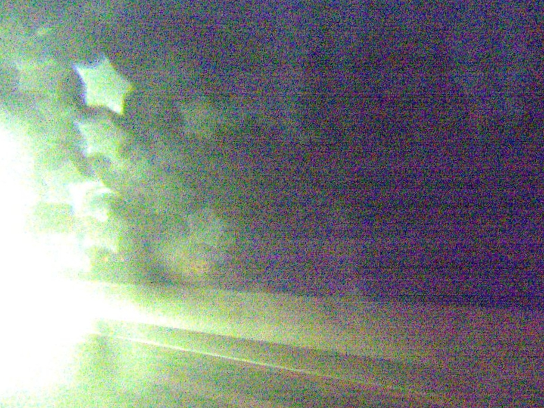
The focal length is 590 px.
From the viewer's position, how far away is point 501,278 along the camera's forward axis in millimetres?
6279

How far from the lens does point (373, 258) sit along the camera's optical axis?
827 centimetres

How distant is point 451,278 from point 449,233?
4.20ft

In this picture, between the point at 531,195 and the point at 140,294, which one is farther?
the point at 531,195

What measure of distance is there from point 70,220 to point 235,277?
67.0 meters

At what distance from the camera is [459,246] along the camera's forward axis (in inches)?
292

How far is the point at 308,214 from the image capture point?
5280 cm

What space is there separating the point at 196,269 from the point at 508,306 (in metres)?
6.38

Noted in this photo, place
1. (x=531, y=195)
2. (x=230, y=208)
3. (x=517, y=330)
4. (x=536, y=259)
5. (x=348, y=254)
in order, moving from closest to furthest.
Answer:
(x=517, y=330) < (x=536, y=259) < (x=348, y=254) < (x=531, y=195) < (x=230, y=208)

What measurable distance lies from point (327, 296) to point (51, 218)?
229 ft

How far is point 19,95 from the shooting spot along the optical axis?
187cm

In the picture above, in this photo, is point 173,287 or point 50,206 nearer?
point 173,287

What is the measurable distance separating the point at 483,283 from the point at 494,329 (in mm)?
1219

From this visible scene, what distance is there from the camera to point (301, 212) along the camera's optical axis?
53.6 meters

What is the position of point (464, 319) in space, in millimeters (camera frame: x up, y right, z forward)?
(-1063, 1815, 5378)

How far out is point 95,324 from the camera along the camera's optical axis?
36.6 feet

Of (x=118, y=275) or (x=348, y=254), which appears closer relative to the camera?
(x=348, y=254)

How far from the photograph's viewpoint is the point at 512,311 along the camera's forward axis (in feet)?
16.5

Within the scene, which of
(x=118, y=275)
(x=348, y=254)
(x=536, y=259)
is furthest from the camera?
(x=118, y=275)

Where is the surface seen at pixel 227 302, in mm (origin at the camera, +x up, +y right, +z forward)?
(-1326, -582, 8320)

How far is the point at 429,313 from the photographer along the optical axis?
18.7 ft

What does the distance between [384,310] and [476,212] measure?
76.4 inches

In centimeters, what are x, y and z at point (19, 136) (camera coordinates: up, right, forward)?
(20, -79, 209)
